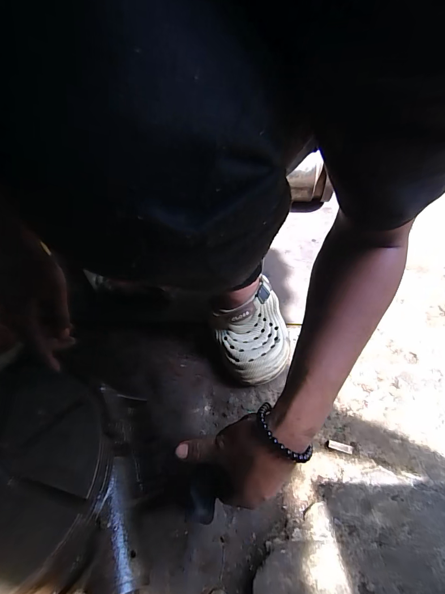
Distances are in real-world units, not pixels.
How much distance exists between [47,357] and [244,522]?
31.6 cm

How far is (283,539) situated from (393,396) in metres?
0.265

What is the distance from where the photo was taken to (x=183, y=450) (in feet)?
1.076

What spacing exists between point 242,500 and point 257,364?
0.211m

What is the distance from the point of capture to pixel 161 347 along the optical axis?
589mm

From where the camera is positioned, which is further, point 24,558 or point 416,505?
point 416,505

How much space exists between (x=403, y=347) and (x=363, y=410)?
0.147 meters

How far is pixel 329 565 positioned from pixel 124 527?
0.771 feet

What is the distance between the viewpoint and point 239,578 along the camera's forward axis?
0.368 meters

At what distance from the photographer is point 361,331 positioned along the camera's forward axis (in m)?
0.291

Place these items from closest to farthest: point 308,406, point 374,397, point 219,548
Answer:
point 308,406 → point 219,548 → point 374,397

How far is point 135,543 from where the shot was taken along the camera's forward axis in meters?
0.355

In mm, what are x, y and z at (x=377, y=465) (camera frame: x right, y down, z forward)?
(212, 229, 432)

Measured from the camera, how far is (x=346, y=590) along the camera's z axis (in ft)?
1.129

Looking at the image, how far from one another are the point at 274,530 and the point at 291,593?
0.194 ft

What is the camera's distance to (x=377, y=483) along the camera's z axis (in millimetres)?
416

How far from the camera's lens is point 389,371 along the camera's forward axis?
528mm

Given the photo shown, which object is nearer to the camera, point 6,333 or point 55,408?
point 55,408

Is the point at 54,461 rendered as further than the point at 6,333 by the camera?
No

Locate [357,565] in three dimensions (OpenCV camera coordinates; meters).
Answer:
(0.153, 0.303, 0.359)

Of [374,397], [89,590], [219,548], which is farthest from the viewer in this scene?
[374,397]

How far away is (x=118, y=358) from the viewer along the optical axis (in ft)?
1.837

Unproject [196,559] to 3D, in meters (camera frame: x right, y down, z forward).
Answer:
(-0.032, 0.316, 0.383)
